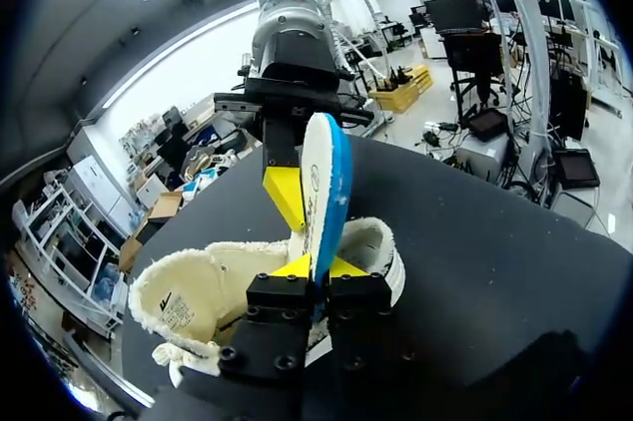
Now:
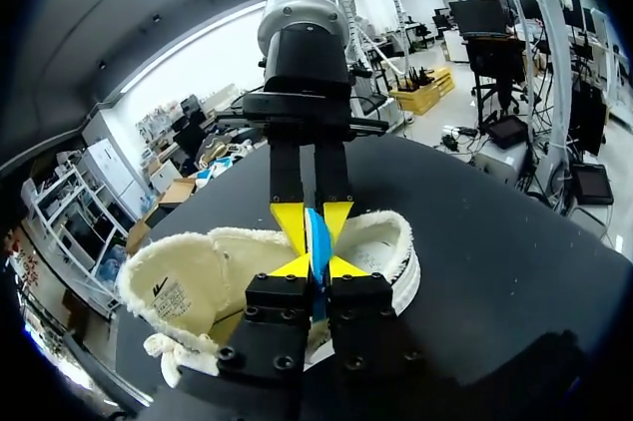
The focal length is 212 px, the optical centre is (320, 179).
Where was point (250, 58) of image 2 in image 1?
[228, 67]
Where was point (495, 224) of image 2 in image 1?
[471, 220]
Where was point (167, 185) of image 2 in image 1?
[154, 199]
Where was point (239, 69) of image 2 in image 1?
[218, 78]
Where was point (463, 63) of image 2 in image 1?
[441, 59]
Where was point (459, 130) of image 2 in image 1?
[440, 125]
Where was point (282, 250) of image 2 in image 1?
[275, 260]
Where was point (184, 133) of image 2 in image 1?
[167, 146]
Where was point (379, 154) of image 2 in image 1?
[358, 159]
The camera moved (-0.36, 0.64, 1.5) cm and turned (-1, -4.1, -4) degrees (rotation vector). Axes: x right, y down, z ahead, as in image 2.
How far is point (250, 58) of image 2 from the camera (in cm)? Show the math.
Same point in image 1: (228, 67)
Lens distortion: too large to triangulate
Depth ~ 361.9 cm
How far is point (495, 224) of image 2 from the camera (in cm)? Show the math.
Same point in image 1: (471, 220)
Lens distortion: too large to triangulate
Depth ~ 13.5 cm
